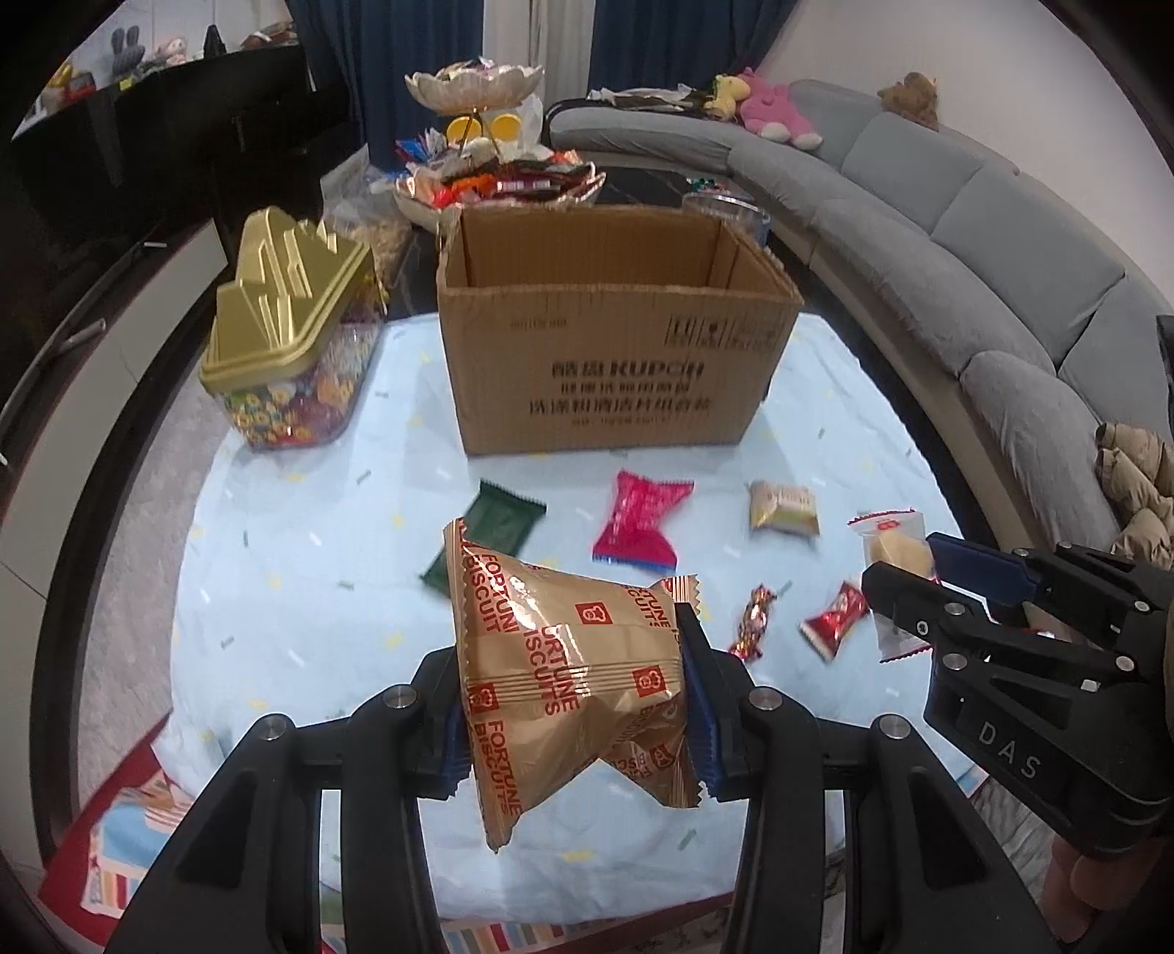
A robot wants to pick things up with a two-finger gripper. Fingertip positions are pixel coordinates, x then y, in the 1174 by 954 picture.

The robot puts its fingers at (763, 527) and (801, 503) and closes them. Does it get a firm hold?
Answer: No

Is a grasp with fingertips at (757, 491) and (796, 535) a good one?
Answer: No

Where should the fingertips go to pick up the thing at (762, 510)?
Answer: [[734, 509], [821, 525]]

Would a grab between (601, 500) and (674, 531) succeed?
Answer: Yes

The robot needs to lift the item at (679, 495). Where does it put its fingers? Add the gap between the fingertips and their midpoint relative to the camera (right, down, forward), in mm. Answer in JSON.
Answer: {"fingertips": [[599, 504], [684, 530]], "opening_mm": 63, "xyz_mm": [42, 13, 317]}

